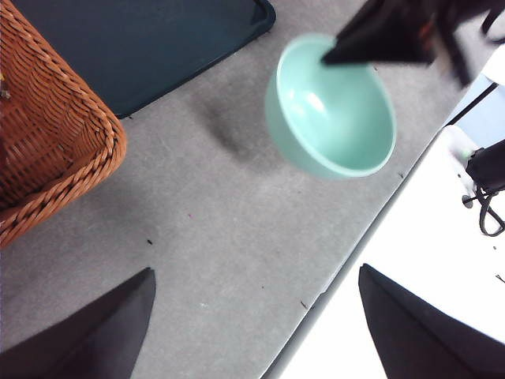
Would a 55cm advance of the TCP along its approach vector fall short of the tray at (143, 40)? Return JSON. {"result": false}
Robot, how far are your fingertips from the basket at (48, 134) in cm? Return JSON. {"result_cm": 26.2}
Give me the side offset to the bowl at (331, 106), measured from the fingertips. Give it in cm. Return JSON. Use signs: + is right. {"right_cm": 7.2}
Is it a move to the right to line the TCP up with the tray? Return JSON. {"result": false}
